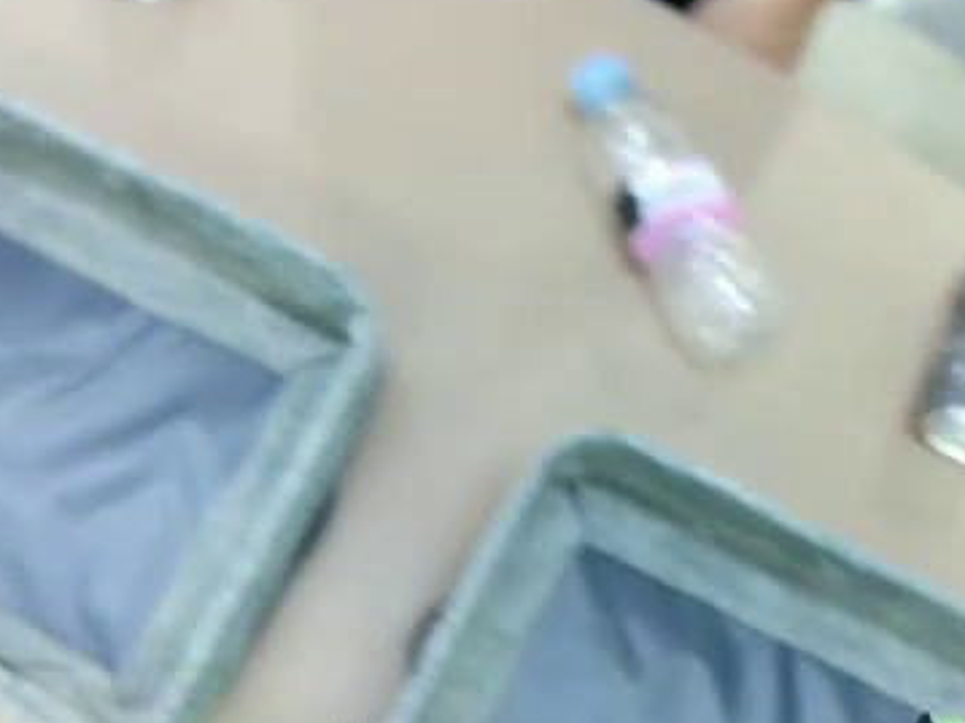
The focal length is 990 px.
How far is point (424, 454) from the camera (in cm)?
45.7
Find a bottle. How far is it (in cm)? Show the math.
Location: (677, 209)
Edges: (624, 226), (722, 180)
Size in the image = sqrt((722 - 624)^2 + (226 - 180)^2) = 108 px
Real size: about 5.4 cm
Depth = focal length * real size / size in the image = 990 * 5.4 / 108 = 49.5 cm
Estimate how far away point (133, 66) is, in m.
0.465
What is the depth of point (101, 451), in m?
0.419
